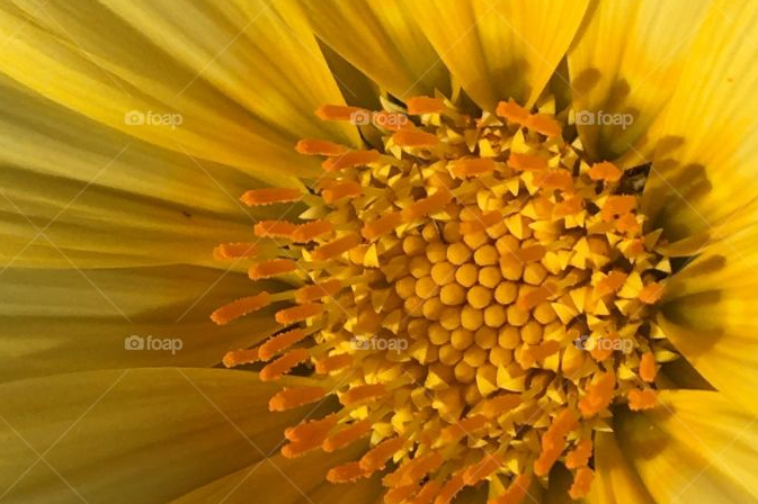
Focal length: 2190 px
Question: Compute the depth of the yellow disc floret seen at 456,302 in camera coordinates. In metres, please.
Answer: 0.106 metres.

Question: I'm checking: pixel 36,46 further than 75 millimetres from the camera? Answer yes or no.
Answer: Yes.

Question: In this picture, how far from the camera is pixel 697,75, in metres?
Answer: 0.097 metres.

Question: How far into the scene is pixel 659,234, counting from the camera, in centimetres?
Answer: 10.3 centimetres.

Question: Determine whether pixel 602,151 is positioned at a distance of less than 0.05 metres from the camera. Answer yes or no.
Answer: No.

